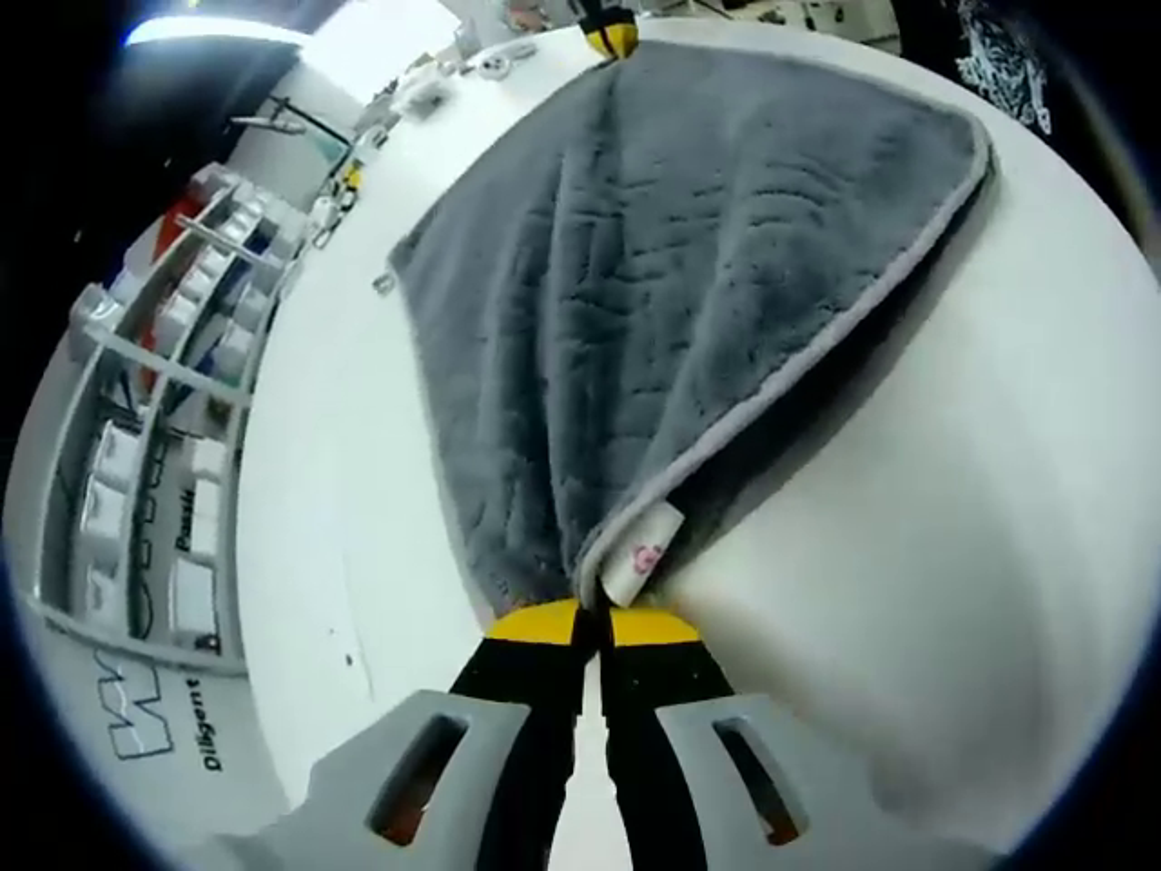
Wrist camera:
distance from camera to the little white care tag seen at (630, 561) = 10.5cm.
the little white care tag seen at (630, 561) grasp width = 1.3cm.
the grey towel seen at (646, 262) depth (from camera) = 12.2cm.
